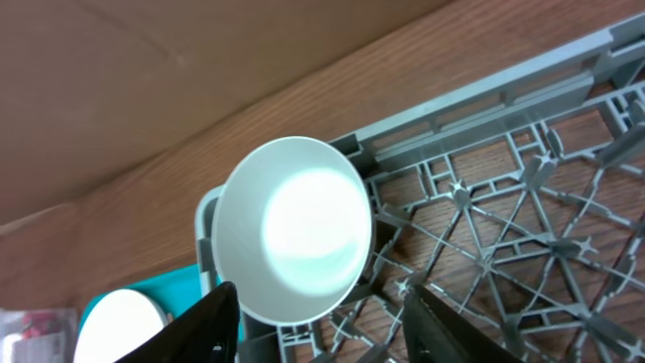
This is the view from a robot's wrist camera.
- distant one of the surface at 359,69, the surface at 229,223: The surface at 359,69.
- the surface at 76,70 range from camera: 30.5 centimetres.
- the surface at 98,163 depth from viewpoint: 47.5 centimetres.
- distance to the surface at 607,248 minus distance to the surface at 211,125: -21.5 centimetres.
